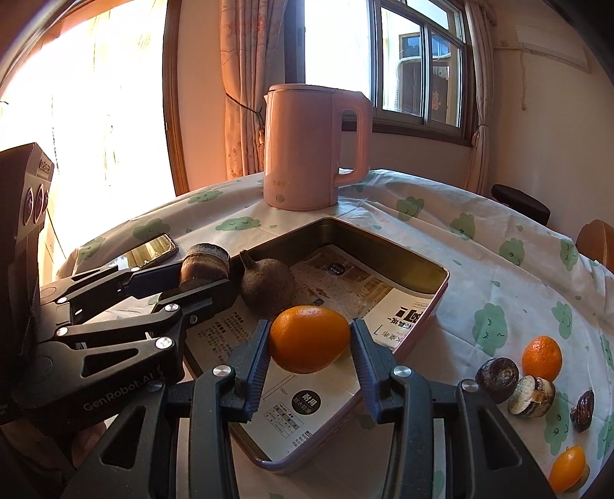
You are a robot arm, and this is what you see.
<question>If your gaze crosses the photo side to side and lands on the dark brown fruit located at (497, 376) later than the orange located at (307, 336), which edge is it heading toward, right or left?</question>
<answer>right</answer>
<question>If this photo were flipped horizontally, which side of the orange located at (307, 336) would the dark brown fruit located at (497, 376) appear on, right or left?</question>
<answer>left</answer>
